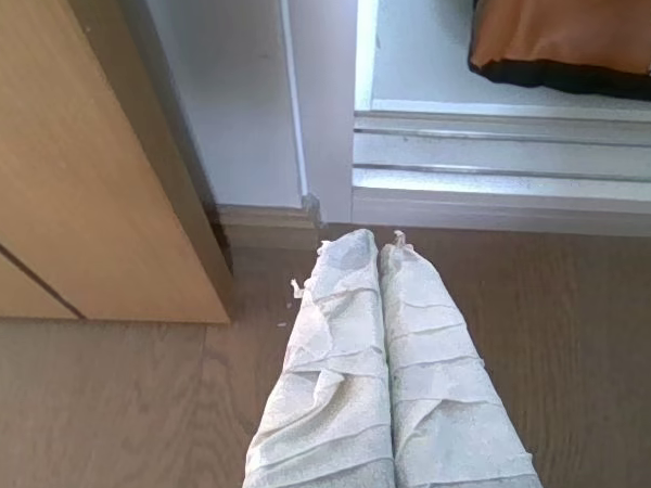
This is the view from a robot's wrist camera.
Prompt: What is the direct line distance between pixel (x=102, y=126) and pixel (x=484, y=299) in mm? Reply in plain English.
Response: Pixel (x=102, y=126) and pixel (x=484, y=299) are 487 millimetres apart.

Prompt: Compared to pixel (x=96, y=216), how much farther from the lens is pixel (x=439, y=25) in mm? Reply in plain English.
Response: The depth gap between pixel (x=96, y=216) and the farther pixel (x=439, y=25) is 332 millimetres.

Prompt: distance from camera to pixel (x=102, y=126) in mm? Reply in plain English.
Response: Pixel (x=102, y=126) lies at roughly 375 millimetres from the camera.

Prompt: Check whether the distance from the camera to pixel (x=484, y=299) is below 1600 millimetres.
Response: yep

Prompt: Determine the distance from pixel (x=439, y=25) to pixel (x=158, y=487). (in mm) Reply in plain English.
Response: In the real scene, pixel (x=439, y=25) and pixel (x=158, y=487) are separated by 589 millimetres, point to point.

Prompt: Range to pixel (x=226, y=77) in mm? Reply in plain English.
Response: The range from the camera to pixel (x=226, y=77) is 515 millimetres.

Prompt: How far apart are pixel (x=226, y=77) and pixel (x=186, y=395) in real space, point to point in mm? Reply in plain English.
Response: A straight line from pixel (x=226, y=77) to pixel (x=186, y=395) would be 353 millimetres long.

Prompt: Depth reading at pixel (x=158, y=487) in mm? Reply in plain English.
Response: The depth of pixel (x=158, y=487) is 680 millimetres.

